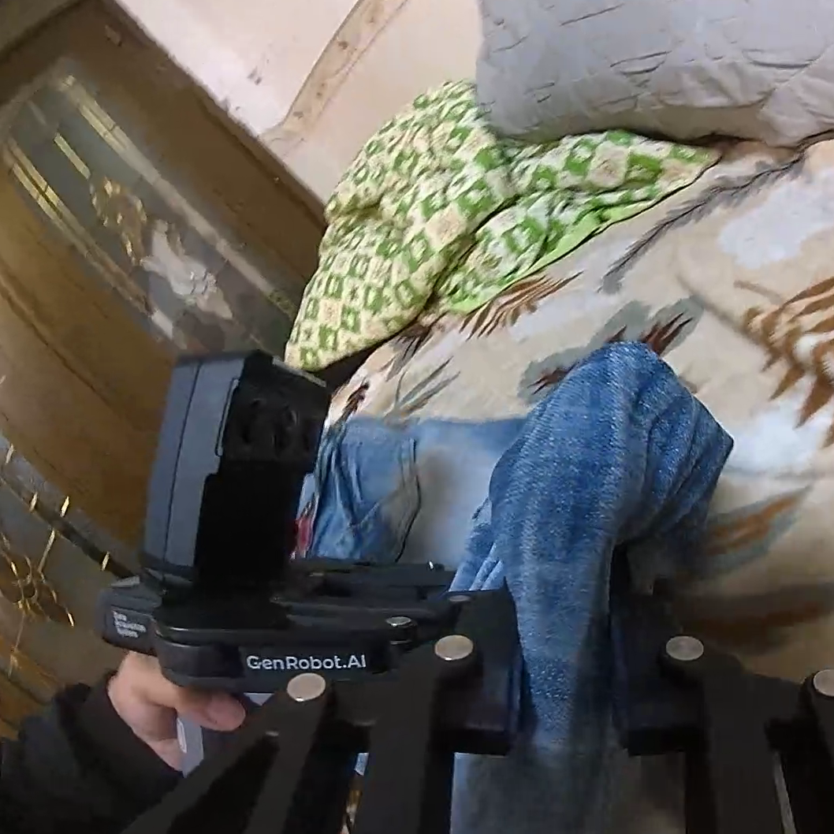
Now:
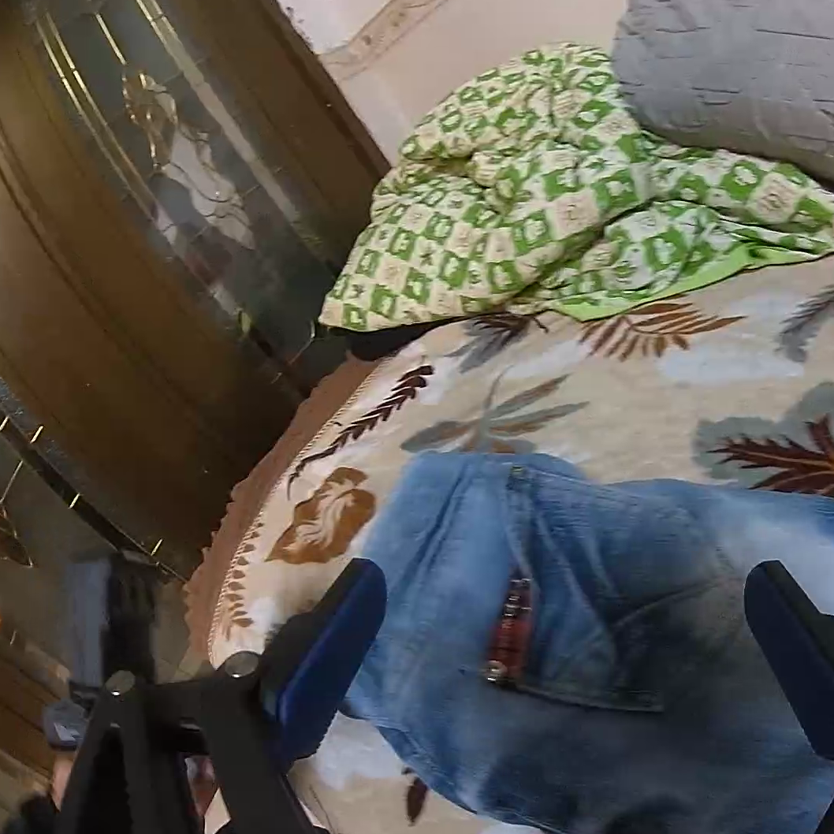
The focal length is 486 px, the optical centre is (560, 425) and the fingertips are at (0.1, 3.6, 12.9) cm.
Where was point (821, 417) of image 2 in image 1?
[618, 331]
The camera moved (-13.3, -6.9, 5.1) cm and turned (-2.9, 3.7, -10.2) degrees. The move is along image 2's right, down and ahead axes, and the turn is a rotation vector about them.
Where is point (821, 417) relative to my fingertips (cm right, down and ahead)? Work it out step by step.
Same point in image 1: (618, 331)
Lens distortion: too large to triangulate
Estimated depth: about 27.7 cm
Right of the camera: about 16.6 cm
Down from the camera: about -0.5 cm
From the fingertips = (right, down, depth) - fingertips = (16.6, -0.5, 27.7) - (0.1, 3.6, 12.9) = (16.5, -4.1, 14.8) cm
Between the fingers? no
